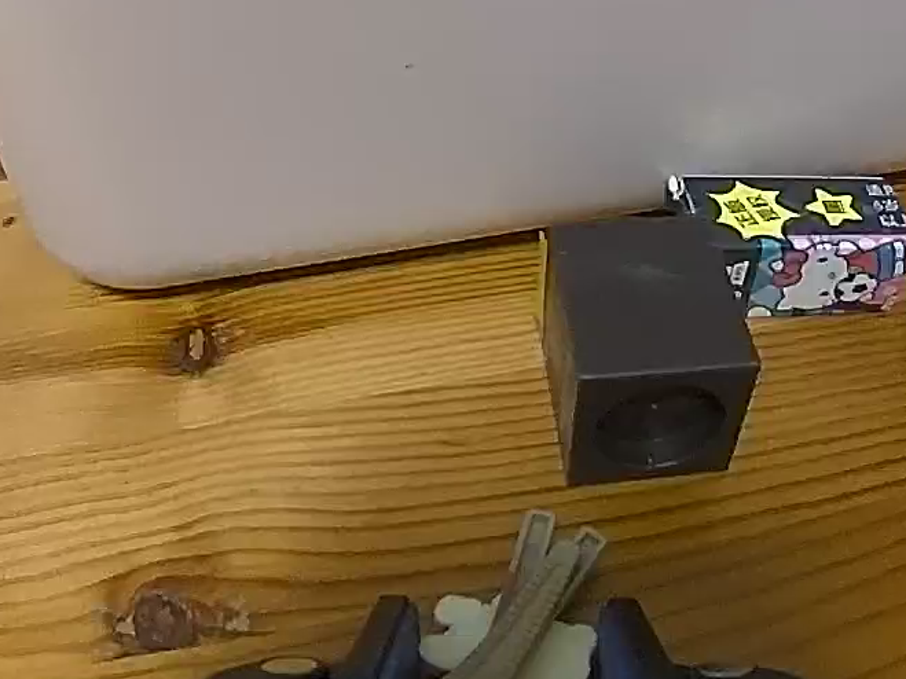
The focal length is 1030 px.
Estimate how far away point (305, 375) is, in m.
0.21
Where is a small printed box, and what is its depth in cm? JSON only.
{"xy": [826, 250], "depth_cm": 20.5}
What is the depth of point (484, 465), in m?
0.20
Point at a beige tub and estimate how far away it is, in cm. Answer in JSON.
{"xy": [510, 3], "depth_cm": 17.3}
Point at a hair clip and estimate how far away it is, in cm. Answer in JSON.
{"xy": [503, 649], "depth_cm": 15.7}
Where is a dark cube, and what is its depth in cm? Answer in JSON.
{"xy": [648, 360], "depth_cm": 17.3}
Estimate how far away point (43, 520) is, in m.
0.18
